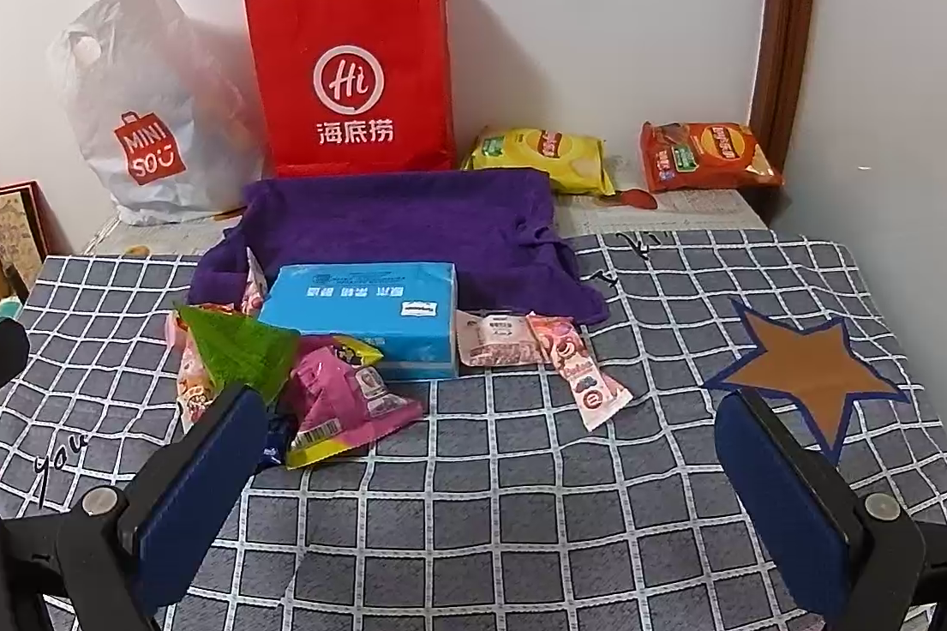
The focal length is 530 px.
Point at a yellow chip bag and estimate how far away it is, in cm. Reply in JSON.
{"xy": [573, 160], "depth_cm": 65.7}
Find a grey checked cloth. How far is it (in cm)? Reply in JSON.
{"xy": [368, 582], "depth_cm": 26.2}
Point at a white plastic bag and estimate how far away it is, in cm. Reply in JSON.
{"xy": [159, 121], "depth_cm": 53.3}
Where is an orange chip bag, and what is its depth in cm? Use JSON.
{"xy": [683, 156], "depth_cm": 66.6}
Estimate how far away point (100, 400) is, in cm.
36.0
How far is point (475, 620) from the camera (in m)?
0.242
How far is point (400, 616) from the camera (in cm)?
24.4
